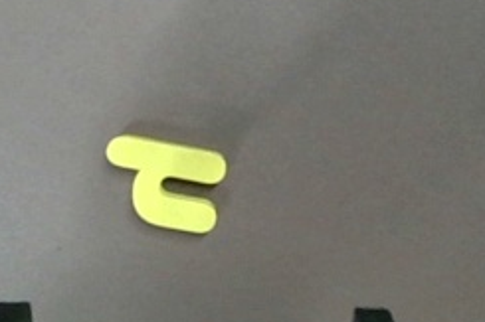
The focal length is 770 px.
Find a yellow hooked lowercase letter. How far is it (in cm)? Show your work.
Pixel: (151, 196)
Edge pixels: (152, 227), (170, 143)
Apparent size = sqrt((170 - 152)^2 + (227 - 143)^2) = 86 px
Actual size: about 2.4 cm
Depth = focal length * actual size / apparent size = 770 * 2.4 / 86 = 21.5 cm
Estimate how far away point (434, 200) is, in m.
0.230
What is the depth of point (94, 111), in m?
0.221
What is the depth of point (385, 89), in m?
0.228
